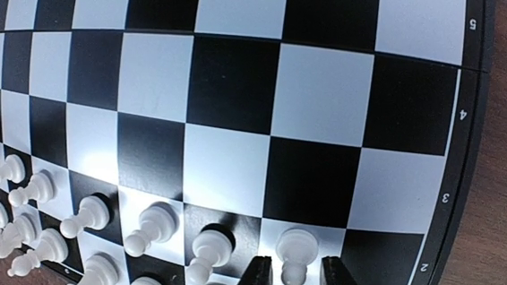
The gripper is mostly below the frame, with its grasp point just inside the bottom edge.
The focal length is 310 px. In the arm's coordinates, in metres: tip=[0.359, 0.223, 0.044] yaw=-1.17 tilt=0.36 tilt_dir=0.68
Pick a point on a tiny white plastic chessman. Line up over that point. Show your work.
Tiny white plastic chessman: at (297, 246)
Where the gripper would land: (296, 271)
Offset right in the image ~ 0.000 m
Offset up in the image ~ 0.004 m
Image right, in the arm's axes = (cos(yaw), sin(yaw)) = (cos(-1.17), sin(-1.17)) = (0.390, -0.921)
Image up, in the arm's axes = (-sin(yaw), cos(yaw)) = (0.921, 0.390)
Move = offset right * image right + offset up * image up = 0.000 * (0.390, -0.921) + 0.004 * (0.921, 0.390) = (0.004, 0.002) m
Target = tip + move = (0.359, 0.223) + (0.004, 0.002) = (0.363, 0.225) m
Length of the move = sqrt(0.004**2 + 0.002**2) = 0.004 m
Lined up before moving (within 0.02 m)? 0.004 < 0.02, so yes
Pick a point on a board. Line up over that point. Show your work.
Board: at (263, 65)
Where the gripper would land: (296, 271)
Offset right in the image ~ -0.010 m
Offset up in the image ~ 0.068 m
Image right, in the arm's axes = (cos(yaw), sin(yaw)) = (cos(-1.17), sin(-1.17)) = (0.390, -0.921)
Image up, in the arm's axes = (-sin(yaw), cos(yaw)) = (0.921, 0.390)
Move = offset right * image right + offset up * image up = -0.010 * (0.390, -0.921) + 0.068 * (0.921, 0.390) = (0.059, 0.036) m
Target = tip + move = (0.359, 0.223) + (0.059, 0.036) = (0.418, 0.259) m
Length of the move = sqrt(0.059**2 + 0.036**2) = 0.069 m
Lined up before moving (within 0.02 m)? 0.069 >= 0.02, so no
